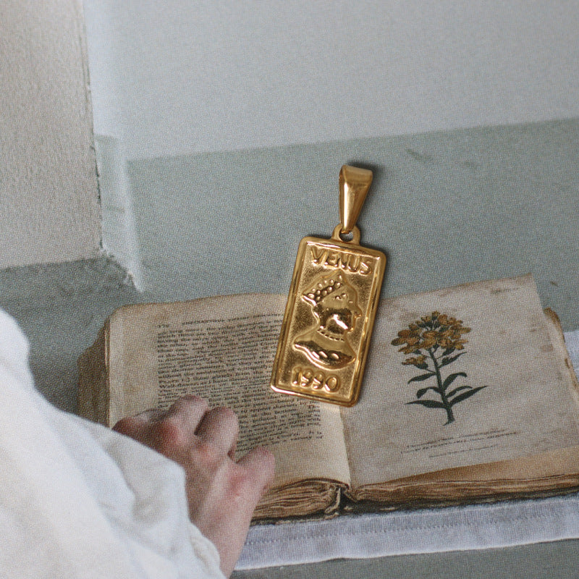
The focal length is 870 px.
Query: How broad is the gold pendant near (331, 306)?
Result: Just about 1.3 cm.
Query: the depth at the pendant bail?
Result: It's 13.0 cm away.
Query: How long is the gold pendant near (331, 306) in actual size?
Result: 3.4 cm.
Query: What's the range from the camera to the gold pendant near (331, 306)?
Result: I'd estimate 12.6 cm.
